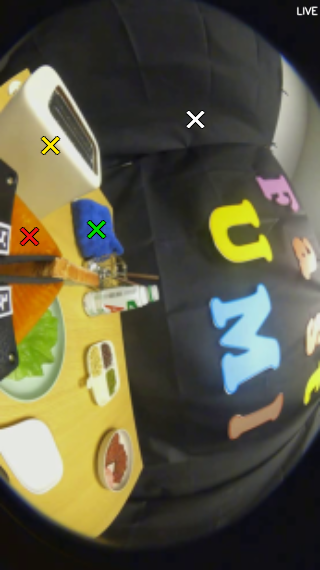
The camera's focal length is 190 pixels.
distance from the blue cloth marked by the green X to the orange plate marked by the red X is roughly 39.8cm
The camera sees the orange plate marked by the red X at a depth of 7.9cm.
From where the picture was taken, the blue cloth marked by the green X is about 44.6cm away.
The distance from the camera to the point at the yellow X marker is 12.1cm.
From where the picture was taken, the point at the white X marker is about 67.9cm away.
